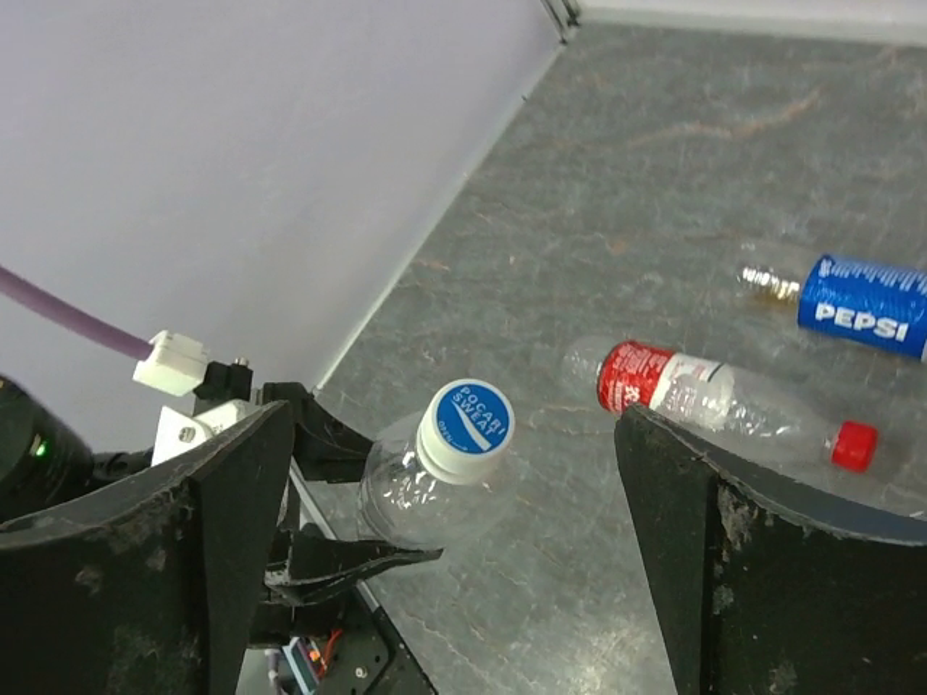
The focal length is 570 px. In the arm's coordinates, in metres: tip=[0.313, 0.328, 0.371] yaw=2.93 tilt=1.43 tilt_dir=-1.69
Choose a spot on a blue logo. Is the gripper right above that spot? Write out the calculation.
Blue logo: pixel (471, 413)
Where the gripper would land: (741, 573)
Offset right in the image: about -0.015 m
Offset up in the image: about 0.016 m
Image right, in the arm's axes = (cos(yaw), sin(yaw)) = (cos(2.93), sin(2.93)) = (-0.978, 0.210)
Image up, in the arm's axes = (-sin(yaw), cos(yaw)) = (-0.210, -0.978)
Move = offset right * image right + offset up * image up = -0.015 * (-0.978, 0.210) + 0.016 * (-0.210, -0.978) = (0.011, -0.019) m
Goal = tip + move = (0.313, 0.328) + (0.011, -0.019) = (0.324, 0.309) m
Distance to move = sqrt(0.011^2 + (-0.019)^2) = 0.022 m
Lined up (within 0.02 m)? 0.022 >= 0.02, so no
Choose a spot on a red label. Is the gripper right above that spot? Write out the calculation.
Red label: pixel (632, 369)
Where the gripper would land: (741, 573)
Offset right in the image: about -0.033 m
Offset up in the image: about 0.147 m
Image right, in the arm's axes = (cos(yaw), sin(yaw)) = (cos(2.93), sin(2.93)) = (-0.978, 0.210)
Image up, in the arm's axes = (-sin(yaw), cos(yaw)) = (-0.210, -0.978)
Move = offset right * image right + offset up * image up = -0.033 * (-0.978, 0.210) + 0.147 * (-0.210, -0.978) = (0.001, -0.151) m
Goal = tip + move = (0.313, 0.328) + (0.001, -0.151) = (0.314, 0.177) m
Distance to move = sqrt(0.001^2 + (-0.151)^2) = 0.151 m
Lined up (within 0.02 m)? 0.151 >= 0.02, so no
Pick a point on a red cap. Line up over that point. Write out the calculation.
Red cap: pixel (858, 437)
Where the gripper would land: (741, 573)
Offset right in the image: about 0.096 m
Offset up in the image: about 0.067 m
Image right, in the arm's axes = (cos(yaw), sin(yaw)) = (cos(2.93), sin(2.93)) = (-0.978, 0.210)
Image up, in the arm's axes = (-sin(yaw), cos(yaw)) = (-0.210, -0.978)
Move = offset right * image right + offset up * image up = 0.096 * (-0.978, 0.210) + 0.067 * (-0.210, -0.978) = (-0.108, -0.045) m
Goal = tip + move = (0.313, 0.328) + (-0.108, -0.045) = (0.205, 0.283) m
Distance to move = sqrt((-0.108)^2 + (-0.045)^2) = 0.117 m
Lined up to begin with (within 0.02 m)? 0.117 >= 0.02, so no
